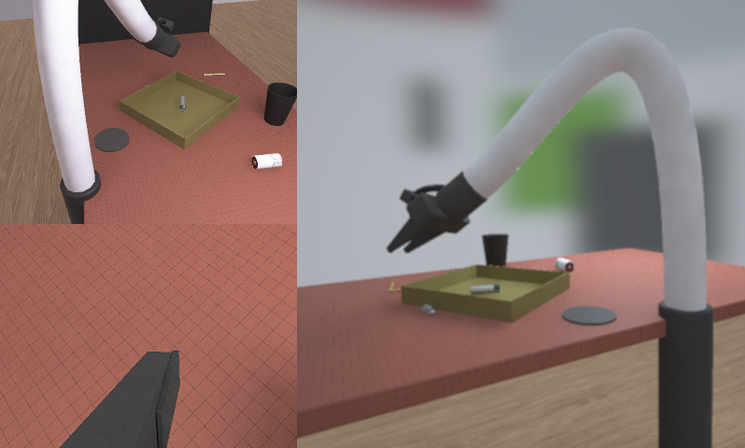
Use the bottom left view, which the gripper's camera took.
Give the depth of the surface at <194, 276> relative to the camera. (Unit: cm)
25.9
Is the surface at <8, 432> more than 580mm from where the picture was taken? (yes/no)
No.
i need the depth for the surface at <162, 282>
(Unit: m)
0.267
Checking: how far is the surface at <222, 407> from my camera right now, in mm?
207
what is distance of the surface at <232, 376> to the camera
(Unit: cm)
21.3
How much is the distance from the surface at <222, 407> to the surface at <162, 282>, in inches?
4.5
